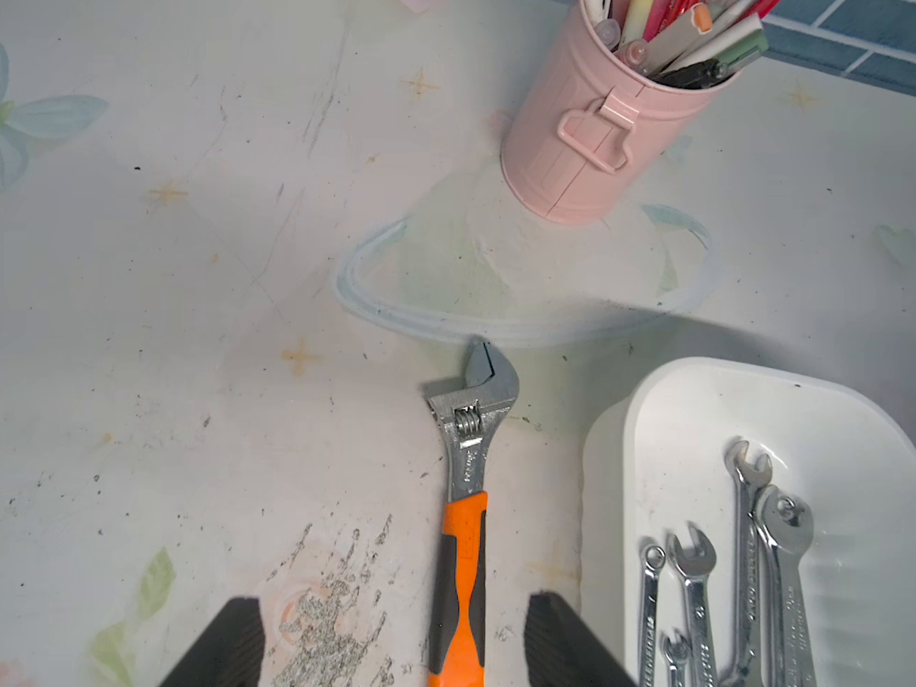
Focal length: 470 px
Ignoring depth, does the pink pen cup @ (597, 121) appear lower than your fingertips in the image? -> Nope
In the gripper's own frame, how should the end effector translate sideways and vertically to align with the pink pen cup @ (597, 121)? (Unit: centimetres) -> 11.0 centimetres to the right, 6.6 centimetres up
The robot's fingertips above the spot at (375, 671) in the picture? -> Yep
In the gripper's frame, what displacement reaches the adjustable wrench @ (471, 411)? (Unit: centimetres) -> 4.5 centimetres to the right, 7.7 centimetres down, 16.4 centimetres forward
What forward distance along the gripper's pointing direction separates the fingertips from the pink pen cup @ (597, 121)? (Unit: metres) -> About 0.212 metres
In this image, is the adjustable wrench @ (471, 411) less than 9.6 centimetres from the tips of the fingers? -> Nope
